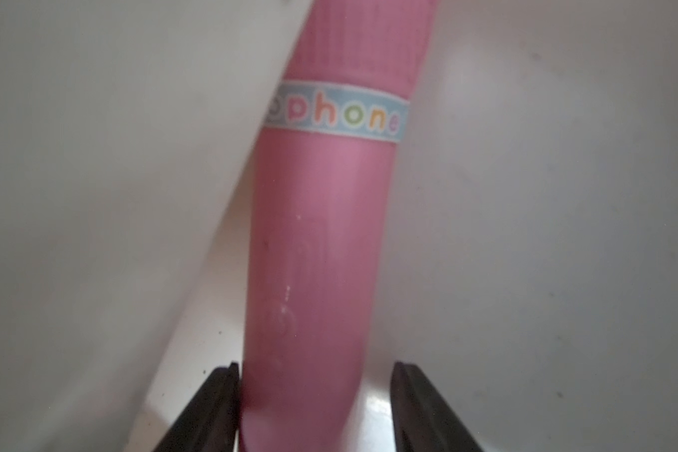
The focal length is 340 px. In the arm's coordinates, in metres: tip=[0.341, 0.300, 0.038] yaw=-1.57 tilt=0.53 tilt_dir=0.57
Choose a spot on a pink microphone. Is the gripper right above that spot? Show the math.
Pink microphone: at (321, 212)
Going straight down, the gripper lands at: (308, 388)
Gap right in the picture ≈ 0.009 m
Gap up in the picture ≈ 0.048 m
Picture right, in the arm's axes = (cos(yaw), sin(yaw)) = (cos(-1.57), sin(-1.57)) = (0.001, -1.000)
Picture up, in the arm's axes = (-sin(yaw), cos(yaw)) = (1.000, 0.001)
Move = gap right * picture right + gap up * picture up = 0.009 * (0.001, -1.000) + 0.048 * (1.000, 0.001) = (0.048, -0.009) m
New position = tip + move = (0.341, 0.300) + (0.048, -0.009) = (0.389, 0.291) m
Length of the move = sqrt(0.048^2 + (-0.009)^2) = 0.049 m
Lined up (within 0.02 m)? 0.049 >= 0.02, so no
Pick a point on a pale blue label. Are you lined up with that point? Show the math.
Pale blue label: at (334, 116)
Going straight down, the gripper lands at: (308, 388)
Gap right in the picture ≈ 0.012 m
Gap up in the picture ≈ 0.067 m
Picture right, in the arm's axes = (cos(yaw), sin(yaw)) = (cos(-1.57), sin(-1.57)) = (0.001, -1.000)
Picture up, in the arm's axes = (-sin(yaw), cos(yaw)) = (1.000, 0.001)
Move = gap right * picture right + gap up * picture up = 0.012 * (0.001, -1.000) + 0.067 * (1.000, 0.001) = (0.067, -0.012) m
New position = tip + move = (0.341, 0.300) + (0.067, -0.012) = (0.408, 0.288) m
Length of the move = sqrt(0.067^2 + (-0.012)^2) = 0.068 m
Lined up (within 0.02 m)? 0.068 >= 0.02, so no
